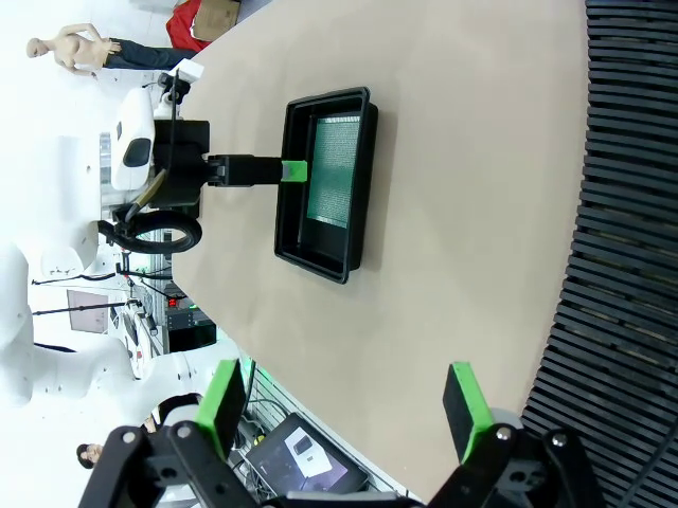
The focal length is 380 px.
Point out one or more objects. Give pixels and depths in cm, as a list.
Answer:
- tray [292,207]: 45.5 cm

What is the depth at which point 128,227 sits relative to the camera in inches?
12.70

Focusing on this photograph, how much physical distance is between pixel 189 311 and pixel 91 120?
214.2cm

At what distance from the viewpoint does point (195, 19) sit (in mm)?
2422

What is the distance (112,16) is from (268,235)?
3.519 m

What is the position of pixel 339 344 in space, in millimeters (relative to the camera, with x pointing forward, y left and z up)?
(426, -1, -92)

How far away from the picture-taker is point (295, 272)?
488mm

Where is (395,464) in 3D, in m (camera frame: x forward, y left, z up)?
(0.364, -0.061, -0.214)

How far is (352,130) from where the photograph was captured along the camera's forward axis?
1.267 ft

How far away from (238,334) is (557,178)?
0.559 m

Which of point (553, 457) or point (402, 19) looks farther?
point (402, 19)

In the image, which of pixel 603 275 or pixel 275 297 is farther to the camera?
pixel 275 297

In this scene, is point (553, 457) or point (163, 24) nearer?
point (553, 457)

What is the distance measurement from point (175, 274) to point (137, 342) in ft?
4.831

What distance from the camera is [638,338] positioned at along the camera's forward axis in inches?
6.73

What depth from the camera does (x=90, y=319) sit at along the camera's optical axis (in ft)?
8.508

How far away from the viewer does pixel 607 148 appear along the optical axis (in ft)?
0.590

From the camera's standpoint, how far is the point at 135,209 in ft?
1.012
